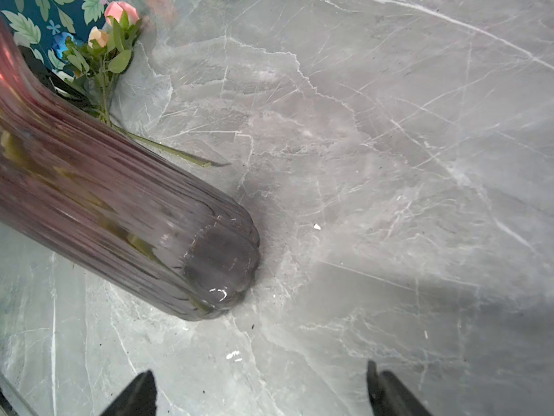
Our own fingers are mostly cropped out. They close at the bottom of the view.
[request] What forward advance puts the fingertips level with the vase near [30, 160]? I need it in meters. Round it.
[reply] approximately 0.06 m
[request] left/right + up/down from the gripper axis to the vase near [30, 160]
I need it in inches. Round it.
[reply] left by 4 in, up by 2 in
